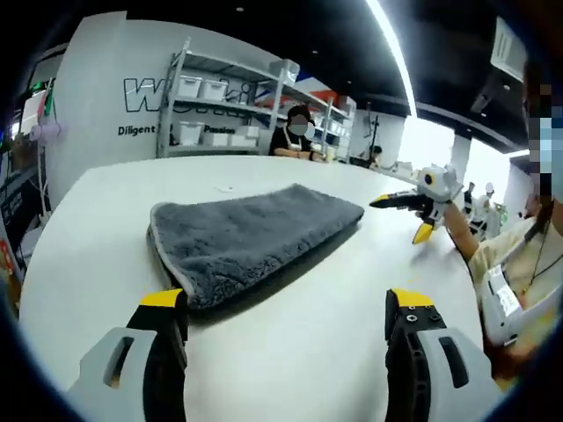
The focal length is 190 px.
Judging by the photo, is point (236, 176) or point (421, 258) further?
point (236, 176)

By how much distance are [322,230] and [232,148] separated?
2258 millimetres

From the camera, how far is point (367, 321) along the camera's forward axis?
15.0 cm

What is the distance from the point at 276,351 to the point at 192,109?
281.8cm

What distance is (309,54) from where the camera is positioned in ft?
8.372

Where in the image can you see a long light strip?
(400, 66)

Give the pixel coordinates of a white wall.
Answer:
[97, 97]

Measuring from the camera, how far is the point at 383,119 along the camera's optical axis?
4930 millimetres

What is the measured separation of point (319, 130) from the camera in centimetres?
364.0

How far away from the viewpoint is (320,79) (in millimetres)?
3689

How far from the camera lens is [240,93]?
8.355ft

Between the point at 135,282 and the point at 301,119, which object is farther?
the point at 301,119

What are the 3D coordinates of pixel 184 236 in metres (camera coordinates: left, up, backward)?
(0.110, -0.028, -0.182)

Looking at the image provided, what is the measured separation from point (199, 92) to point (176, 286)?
7.485ft

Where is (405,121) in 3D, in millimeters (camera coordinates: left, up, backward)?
(-3817, 2806, -4475)

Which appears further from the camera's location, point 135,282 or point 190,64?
point 190,64

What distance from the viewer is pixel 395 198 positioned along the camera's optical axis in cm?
35.9

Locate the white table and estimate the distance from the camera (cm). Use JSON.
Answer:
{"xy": [290, 290], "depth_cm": 18.3}

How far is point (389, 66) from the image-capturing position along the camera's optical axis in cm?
235.9

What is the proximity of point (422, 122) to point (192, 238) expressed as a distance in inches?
254.92
